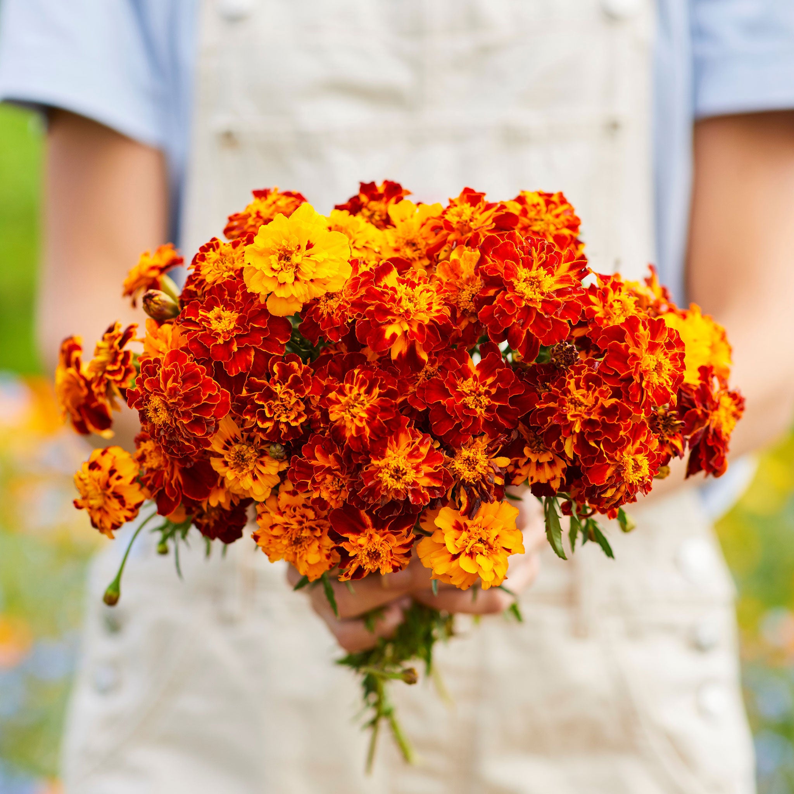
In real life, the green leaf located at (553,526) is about 1.1 in long.
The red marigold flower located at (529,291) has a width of 1.9 in.
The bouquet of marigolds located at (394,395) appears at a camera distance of 21.3 in.
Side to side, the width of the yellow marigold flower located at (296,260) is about 1.8 in.
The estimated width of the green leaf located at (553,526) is 0.3 in.
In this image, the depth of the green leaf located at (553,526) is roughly 22.6 in.
